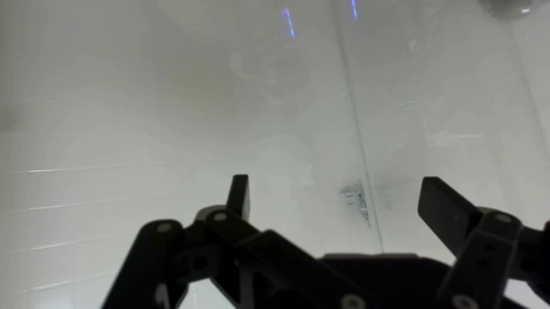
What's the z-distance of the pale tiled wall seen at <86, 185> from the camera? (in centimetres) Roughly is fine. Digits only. 94
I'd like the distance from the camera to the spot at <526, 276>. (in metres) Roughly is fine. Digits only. 0.12
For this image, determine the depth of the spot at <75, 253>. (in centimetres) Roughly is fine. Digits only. 91
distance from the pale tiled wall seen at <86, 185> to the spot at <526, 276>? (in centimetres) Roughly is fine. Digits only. 105
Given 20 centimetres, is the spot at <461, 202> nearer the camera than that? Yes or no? yes
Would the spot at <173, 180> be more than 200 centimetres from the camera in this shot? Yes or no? no
